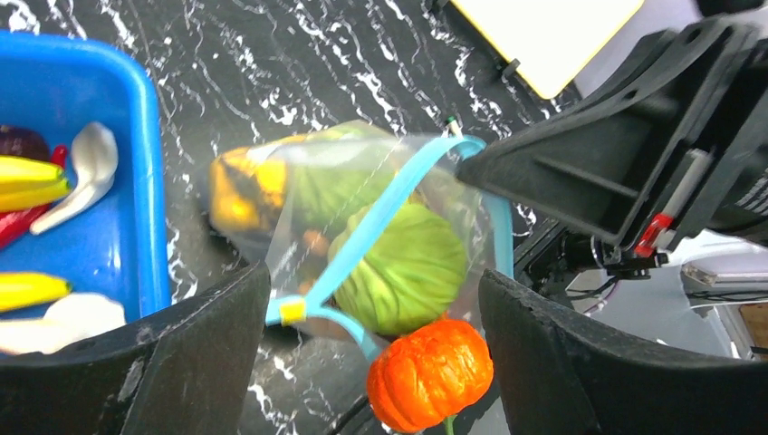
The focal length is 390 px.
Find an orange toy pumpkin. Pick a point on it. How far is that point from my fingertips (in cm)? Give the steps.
Where the fingertips would meet: at (371, 270), depth ≈ 14.9 cm
Orange toy pumpkin: at (430, 375), depth ≈ 21.0 cm
Ahead = object depth - fingertip depth = 21.0 - 14.9 = 6.1 cm
Right of the fingertips ≈ 3.1 cm
Down from the fingertips ≈ 6.4 cm
Distance = √(ahead² + right² + down²) = √(6.1² + 3.1² + 6.4²) = 9.4 cm
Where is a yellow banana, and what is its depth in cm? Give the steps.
Location: (30, 289)
Edge pixels: (34, 273), (35, 304)
Apparent size = √((35 - 34)² + (304 - 273)²) = 31 px
Real size ≈ 2.5 cm
Depth = focal length × real size / apparent size = 390 × 2.5 / 31 = 31.5 cm
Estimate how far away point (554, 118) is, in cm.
19.4
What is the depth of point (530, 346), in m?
0.094
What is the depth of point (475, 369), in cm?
21.4
